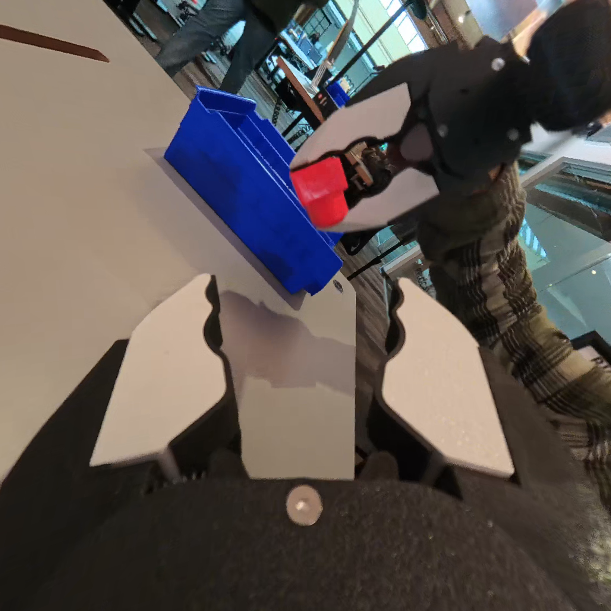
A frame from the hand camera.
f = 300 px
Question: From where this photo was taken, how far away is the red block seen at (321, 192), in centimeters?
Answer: 19

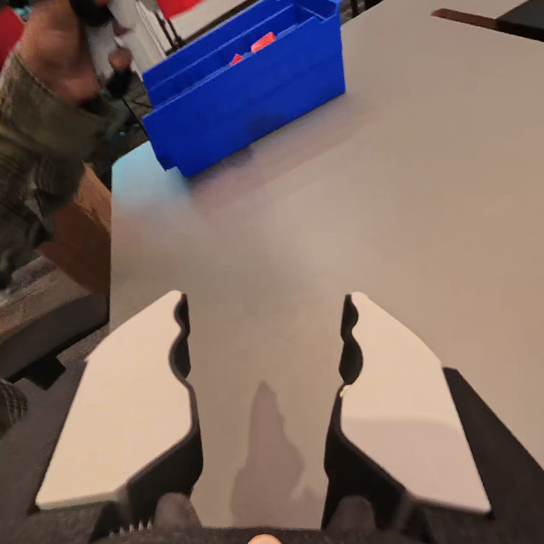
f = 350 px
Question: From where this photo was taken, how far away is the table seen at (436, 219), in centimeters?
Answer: 32

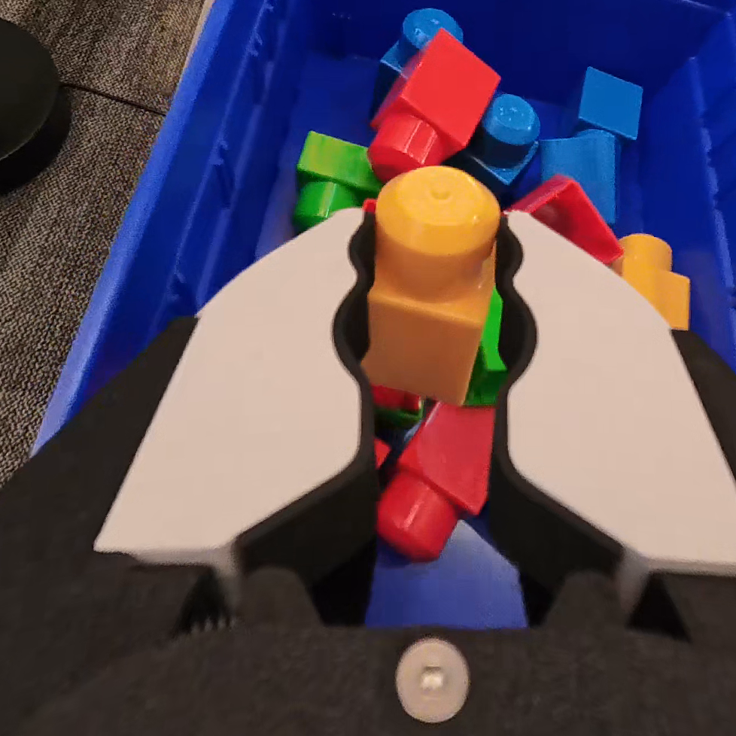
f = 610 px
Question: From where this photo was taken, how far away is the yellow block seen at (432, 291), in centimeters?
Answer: 13

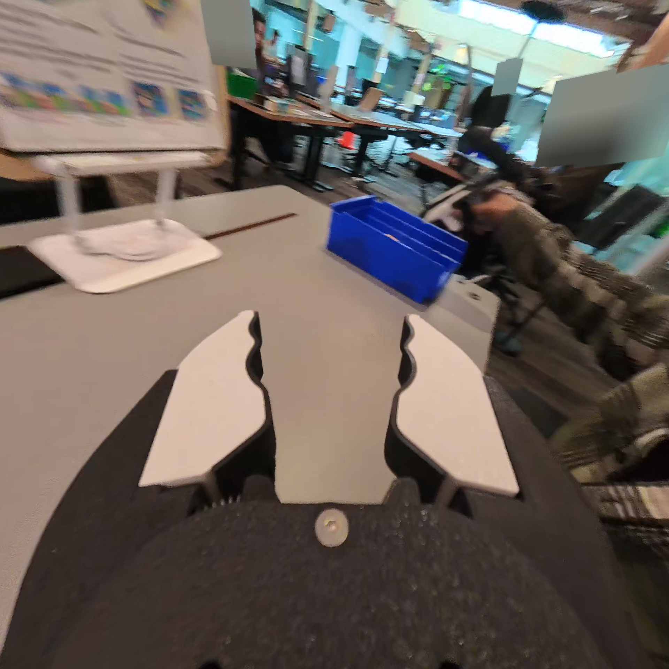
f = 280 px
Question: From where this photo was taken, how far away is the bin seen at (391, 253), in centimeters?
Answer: 59

